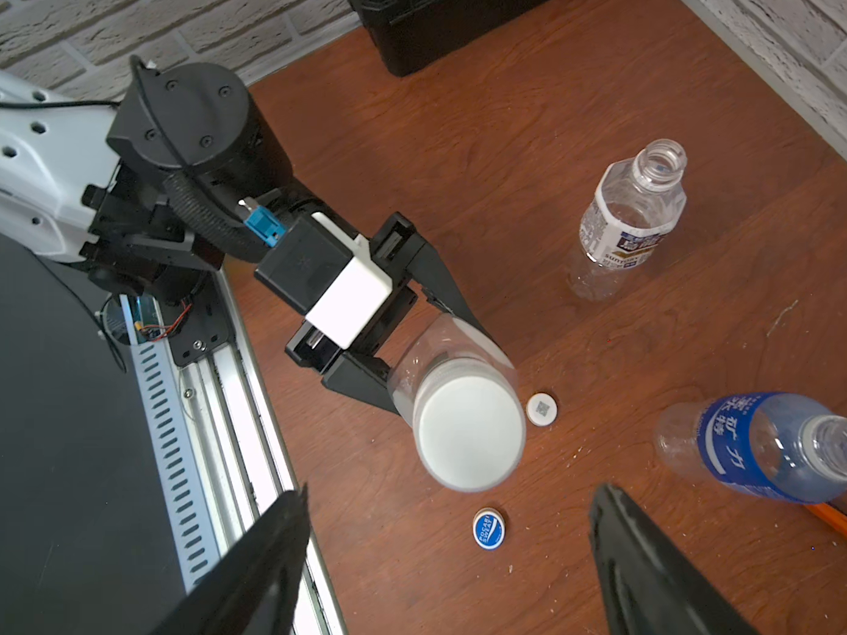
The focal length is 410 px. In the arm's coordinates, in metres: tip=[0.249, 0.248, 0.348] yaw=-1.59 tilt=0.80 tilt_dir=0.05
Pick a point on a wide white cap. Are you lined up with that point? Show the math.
Wide white cap: at (467, 407)
Going straight down, the gripper lands at: (465, 484)
Gap right in the picture ~ 0.001 m
Gap up in the picture ~ 0.025 m
Picture right, in the arm's axes = (cos(yaw), sin(yaw)) = (cos(-1.59), sin(-1.59)) = (-0.019, -1.000)
Picture up, in the arm's axes = (-sin(yaw), cos(yaw)) = (1.000, -0.019)
Move = gap right * picture right + gap up * picture up = 0.001 * (-0.019, -1.000) + 0.025 * (1.000, -0.019) = (0.025, -0.001) m
Target = tip + move = (0.249, 0.248) + (0.025, -0.001) = (0.274, 0.247) m
Distance to move = sqrt(0.025**2 + (-0.001)**2) = 0.025 m
Lined up (within 0.02 m)? 0.025 >= 0.02, so no
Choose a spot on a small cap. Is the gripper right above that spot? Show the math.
Small cap: at (487, 521)
Going straight down, the gripper lands at: (465, 484)
Gap right in the picture ~ 0.009 m
Gap up in the picture ~ -0.059 m
Picture right, in the arm's axes = (cos(yaw), sin(yaw)) = (cos(-1.59), sin(-1.59)) = (-0.019, -1.000)
Picture up, in the arm's axes = (-sin(yaw), cos(yaw)) = (1.000, -0.019)
Move = gap right * picture right + gap up * picture up = 0.009 * (-0.019, -1.000) + (-0.059) * (1.000, -0.019) = (-0.059, -0.008) m
Target = tip + move = (0.249, 0.248) + (-0.059, -0.008) = (0.190, 0.240) m
Distance to move = sqrt((-0.059)**2 + (-0.008)**2) = 0.060 m
Lined up (within 0.02 m)? 0.060 >= 0.02, so no
